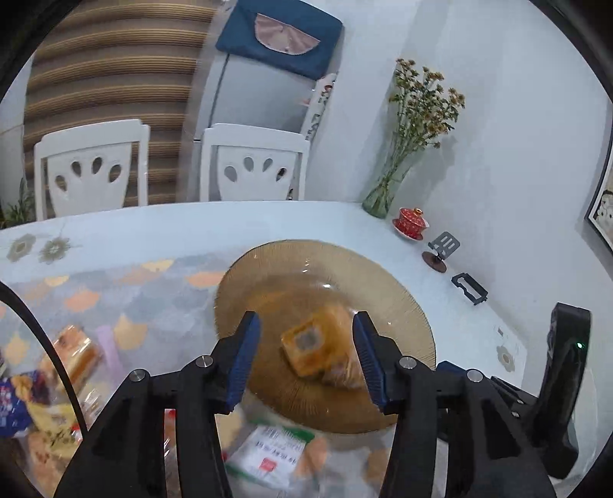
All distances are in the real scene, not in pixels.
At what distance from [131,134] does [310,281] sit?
1.852 ft

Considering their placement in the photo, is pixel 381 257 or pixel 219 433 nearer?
pixel 219 433

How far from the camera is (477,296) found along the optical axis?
536mm

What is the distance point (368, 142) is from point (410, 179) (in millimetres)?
209

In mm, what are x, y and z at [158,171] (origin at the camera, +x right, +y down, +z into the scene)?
(-990, -578, 1308)

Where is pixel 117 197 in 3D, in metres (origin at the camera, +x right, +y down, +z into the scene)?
(-0.488, -0.155, 0.459)

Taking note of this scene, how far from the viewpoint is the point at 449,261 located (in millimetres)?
672

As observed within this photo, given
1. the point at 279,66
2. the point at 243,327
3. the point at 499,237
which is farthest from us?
the point at 279,66

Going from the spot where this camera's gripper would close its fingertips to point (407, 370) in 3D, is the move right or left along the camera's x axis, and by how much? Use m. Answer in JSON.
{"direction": "right", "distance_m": 0.037}

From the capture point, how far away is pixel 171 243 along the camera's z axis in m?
0.361

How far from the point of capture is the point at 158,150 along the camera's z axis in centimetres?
121.9

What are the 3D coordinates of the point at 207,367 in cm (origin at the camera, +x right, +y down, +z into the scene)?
(-3.4, 4.0, 7.3)

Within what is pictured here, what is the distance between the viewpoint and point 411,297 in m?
0.309

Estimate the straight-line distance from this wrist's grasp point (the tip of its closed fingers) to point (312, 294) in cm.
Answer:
18.8

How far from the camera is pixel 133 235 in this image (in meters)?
0.340

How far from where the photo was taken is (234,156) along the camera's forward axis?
1.946 feet

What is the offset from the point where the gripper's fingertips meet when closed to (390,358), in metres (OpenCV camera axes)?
(0.034, 0.005, -0.049)

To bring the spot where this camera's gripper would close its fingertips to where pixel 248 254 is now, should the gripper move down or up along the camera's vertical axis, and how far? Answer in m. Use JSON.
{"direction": "up", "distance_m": 0.037}

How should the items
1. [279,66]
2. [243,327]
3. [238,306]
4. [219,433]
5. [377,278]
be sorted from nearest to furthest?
[243,327]
[219,433]
[238,306]
[377,278]
[279,66]

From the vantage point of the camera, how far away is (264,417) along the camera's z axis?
0.194m

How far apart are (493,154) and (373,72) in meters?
0.445

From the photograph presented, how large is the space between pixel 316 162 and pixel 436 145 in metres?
0.435

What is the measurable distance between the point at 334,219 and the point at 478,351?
1.620 ft

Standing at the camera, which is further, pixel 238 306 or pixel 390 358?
pixel 238 306

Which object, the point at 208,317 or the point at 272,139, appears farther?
the point at 272,139

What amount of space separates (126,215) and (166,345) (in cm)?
31.8

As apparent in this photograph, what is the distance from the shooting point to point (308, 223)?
1.858 ft
